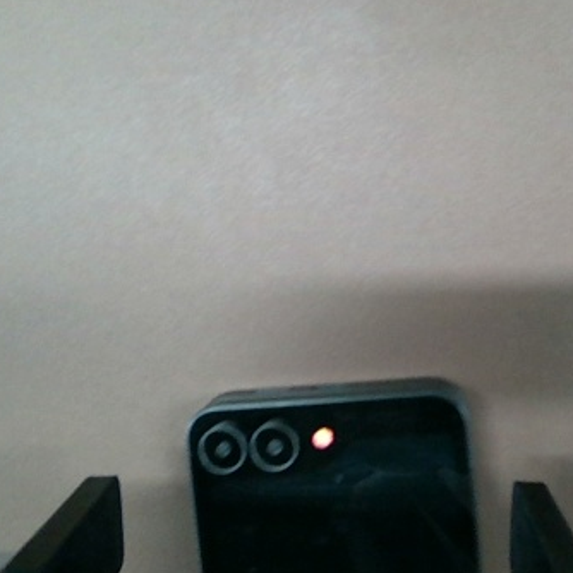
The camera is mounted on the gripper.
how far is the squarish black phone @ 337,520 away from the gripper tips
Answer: 0.4 in
